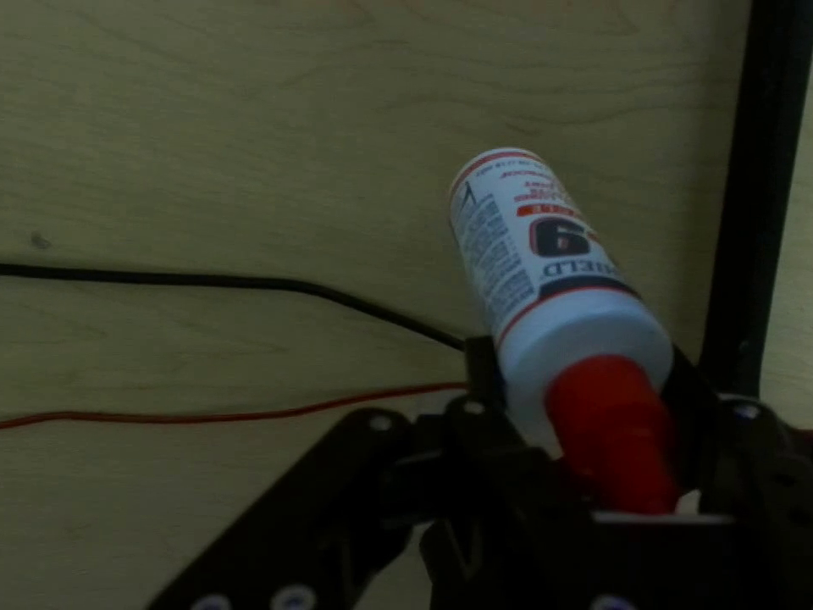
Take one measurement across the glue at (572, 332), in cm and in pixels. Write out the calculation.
Physical size ≈ 3.7 cm
Opposite edges: (498, 357), (646, 309)
Size in the image = sqrt((646 - 498)^2 + (357 - 309)^2) = 156 px
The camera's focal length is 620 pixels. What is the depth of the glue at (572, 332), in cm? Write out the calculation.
Depth = focal length * physical size / size in the image = 620 * 3.7 / 156 = 14.7 cm
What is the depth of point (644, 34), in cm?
21.9
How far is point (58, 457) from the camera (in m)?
0.287
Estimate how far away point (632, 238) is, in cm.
26.5
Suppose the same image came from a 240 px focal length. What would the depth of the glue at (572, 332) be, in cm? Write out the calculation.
Depth = focal length * physical size / size in the image = 240 * 3.7 / 156 = 5.7 cm
